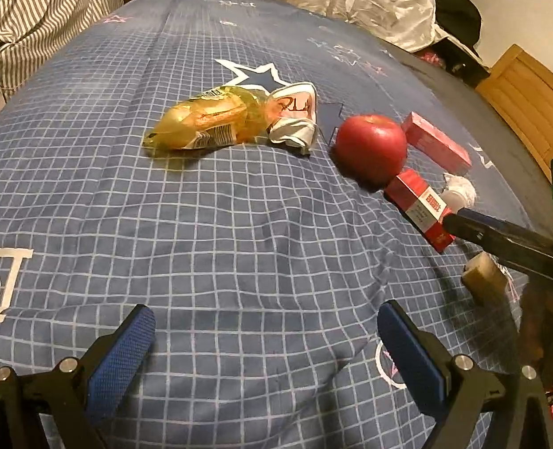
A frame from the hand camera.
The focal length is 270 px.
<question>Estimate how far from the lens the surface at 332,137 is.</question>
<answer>Measured from the camera, the surface at 332,137 is 287 millimeters away.</answer>
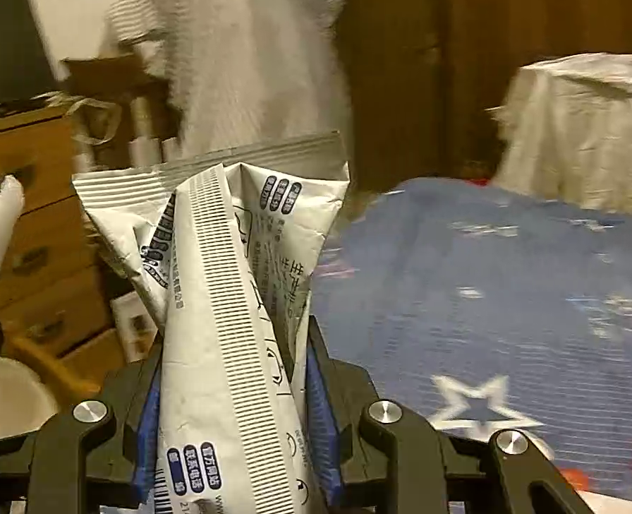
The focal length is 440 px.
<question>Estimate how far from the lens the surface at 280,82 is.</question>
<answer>Measured from the camera, the surface at 280,82 is 1508 millimeters away.</answer>
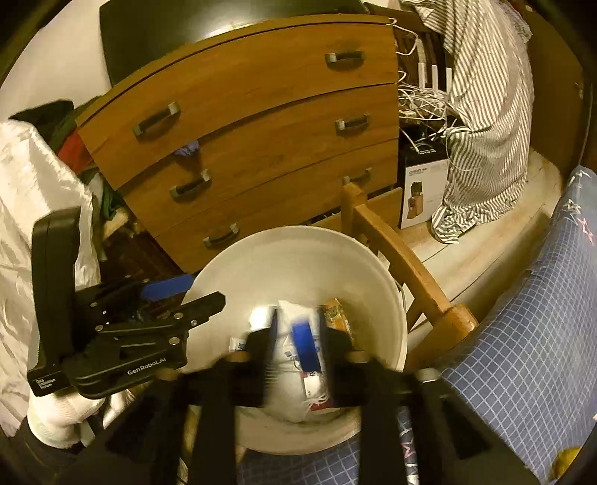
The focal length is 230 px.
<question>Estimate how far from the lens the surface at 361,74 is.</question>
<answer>Measured from the camera, the surface at 361,74 is 400 millimeters away.</answer>
